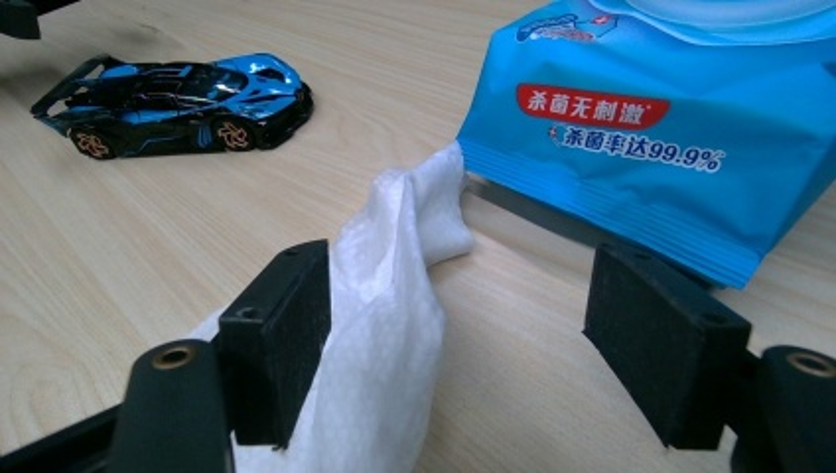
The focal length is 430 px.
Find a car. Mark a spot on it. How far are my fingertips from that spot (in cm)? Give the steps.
Where the fingertips would meet: at (451, 261), depth ≈ 11.2 cm
Car: at (231, 103), depth ≈ 23.0 cm
Forward = object depth - fingertip depth = 23.0 - 11.2 = 11.8 cm
Right of the fingertips ≈ -10.9 cm
Down from the fingertips ≈ -7.8 cm
Distance = sqrt(forward^2 + right^2 + down^2) = sqrt(11.8^2 + (-10.9)^2 + (-7.8)^2) = 17.9 cm
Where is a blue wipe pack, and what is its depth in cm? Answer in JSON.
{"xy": [651, 121], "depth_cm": 12.8}
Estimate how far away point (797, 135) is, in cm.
10.8
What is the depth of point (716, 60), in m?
0.13
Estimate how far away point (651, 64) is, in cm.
13.5
